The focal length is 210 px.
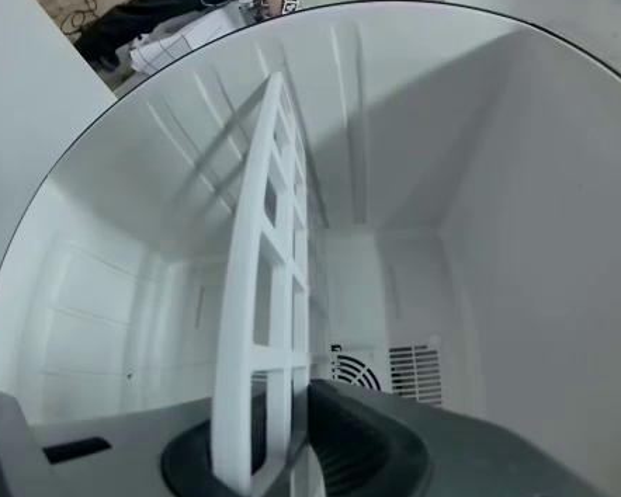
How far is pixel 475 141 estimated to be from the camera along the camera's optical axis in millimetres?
130

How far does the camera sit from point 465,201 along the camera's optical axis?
0.546 ft

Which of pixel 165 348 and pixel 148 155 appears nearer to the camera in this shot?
pixel 148 155

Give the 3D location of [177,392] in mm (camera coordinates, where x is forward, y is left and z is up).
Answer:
(187, 156, -165)

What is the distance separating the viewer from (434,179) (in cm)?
16.5

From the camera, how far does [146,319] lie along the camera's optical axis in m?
0.215

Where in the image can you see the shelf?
(266, 275)

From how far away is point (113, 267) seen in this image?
19.5 centimetres

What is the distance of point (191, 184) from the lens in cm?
16.9

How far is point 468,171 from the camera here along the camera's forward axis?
0.153 m

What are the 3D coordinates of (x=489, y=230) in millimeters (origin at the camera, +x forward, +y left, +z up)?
(138, -136, 17)

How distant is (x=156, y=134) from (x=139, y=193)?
0.198 ft

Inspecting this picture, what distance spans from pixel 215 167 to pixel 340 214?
0.392ft

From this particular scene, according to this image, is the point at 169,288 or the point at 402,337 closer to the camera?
the point at 402,337

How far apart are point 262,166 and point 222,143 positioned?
98 mm

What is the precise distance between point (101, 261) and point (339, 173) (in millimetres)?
271

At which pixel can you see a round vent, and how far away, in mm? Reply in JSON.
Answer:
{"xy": [360, 372], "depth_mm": 167}

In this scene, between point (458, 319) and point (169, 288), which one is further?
point (169, 288)

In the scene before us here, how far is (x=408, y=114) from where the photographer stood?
0.124 meters
